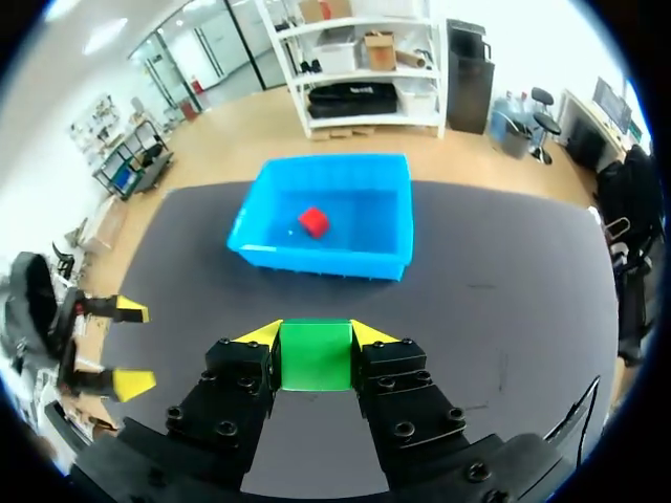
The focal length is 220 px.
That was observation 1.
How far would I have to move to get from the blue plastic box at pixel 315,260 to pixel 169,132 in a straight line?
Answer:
roughly 4486 millimeters
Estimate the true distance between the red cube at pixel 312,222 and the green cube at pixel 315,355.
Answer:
Just about 230 millimeters.
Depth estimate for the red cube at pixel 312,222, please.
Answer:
The camera is 309 millimeters from the red cube at pixel 312,222.
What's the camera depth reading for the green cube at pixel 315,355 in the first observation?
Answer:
Close to 94 millimeters.
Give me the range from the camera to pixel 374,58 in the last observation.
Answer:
I'd say 998 millimeters.
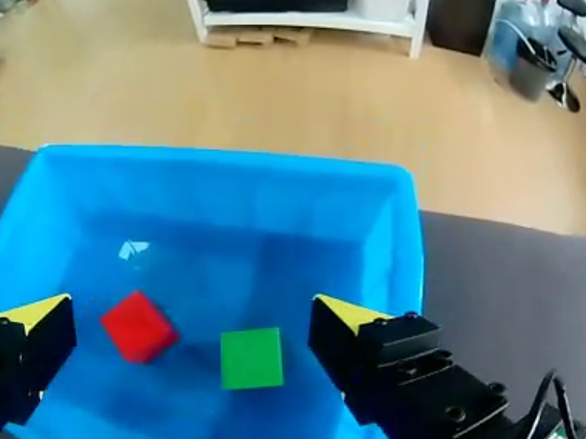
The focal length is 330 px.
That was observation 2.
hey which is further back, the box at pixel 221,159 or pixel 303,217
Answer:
It's pixel 303,217.
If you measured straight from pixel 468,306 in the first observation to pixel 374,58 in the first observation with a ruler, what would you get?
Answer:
Somewhere around 1471 millimeters.
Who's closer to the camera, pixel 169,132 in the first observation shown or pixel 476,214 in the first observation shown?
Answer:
The nearer one is pixel 476,214 in the first observation shown.
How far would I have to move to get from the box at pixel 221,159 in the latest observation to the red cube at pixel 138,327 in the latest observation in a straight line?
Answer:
Roughly 105 millimeters.
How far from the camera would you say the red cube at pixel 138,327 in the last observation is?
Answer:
The red cube at pixel 138,327 in the last observation sits about 162 millimeters away.
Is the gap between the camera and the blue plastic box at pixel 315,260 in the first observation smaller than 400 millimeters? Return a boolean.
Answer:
true
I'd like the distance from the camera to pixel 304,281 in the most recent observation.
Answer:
202 millimeters.
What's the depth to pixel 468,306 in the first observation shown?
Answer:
Pixel 468,306 in the first observation shown sits about 231 millimeters away.
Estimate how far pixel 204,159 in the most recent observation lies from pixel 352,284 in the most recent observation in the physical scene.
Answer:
Close to 116 millimeters.
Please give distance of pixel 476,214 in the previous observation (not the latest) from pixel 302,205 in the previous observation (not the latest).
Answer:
Straight line: 289 millimeters.
